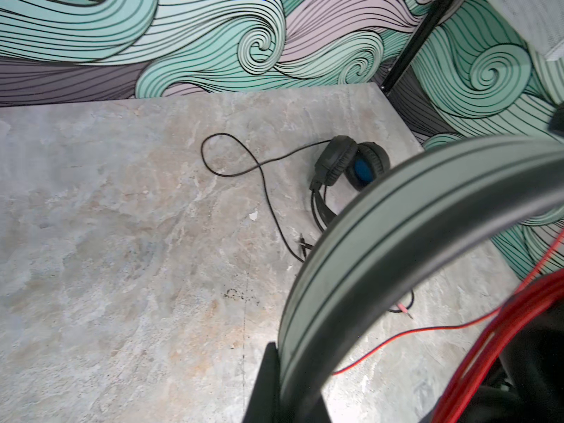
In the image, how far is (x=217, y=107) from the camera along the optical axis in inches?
21.57

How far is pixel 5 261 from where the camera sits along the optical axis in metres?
0.32

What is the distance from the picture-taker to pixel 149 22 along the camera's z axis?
432mm

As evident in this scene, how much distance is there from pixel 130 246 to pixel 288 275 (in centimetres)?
25.7

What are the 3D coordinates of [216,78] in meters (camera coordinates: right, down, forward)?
(-0.154, -0.291, 0.565)

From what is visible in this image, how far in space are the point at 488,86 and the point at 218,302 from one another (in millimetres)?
785

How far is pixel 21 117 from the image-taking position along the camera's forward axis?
41.4 cm

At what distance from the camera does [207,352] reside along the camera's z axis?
0.33 metres

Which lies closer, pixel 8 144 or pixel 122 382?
pixel 122 382

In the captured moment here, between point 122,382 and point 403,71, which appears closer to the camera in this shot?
point 122,382

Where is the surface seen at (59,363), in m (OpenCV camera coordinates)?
(-0.274, 0.175, 0.288)

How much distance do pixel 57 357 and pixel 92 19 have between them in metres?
0.48

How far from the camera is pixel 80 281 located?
33.1 cm

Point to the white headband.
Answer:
(406, 204)

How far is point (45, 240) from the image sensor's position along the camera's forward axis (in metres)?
0.34

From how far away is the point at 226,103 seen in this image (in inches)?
22.12

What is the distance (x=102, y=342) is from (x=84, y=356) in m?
0.02

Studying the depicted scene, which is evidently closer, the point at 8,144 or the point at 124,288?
the point at 124,288
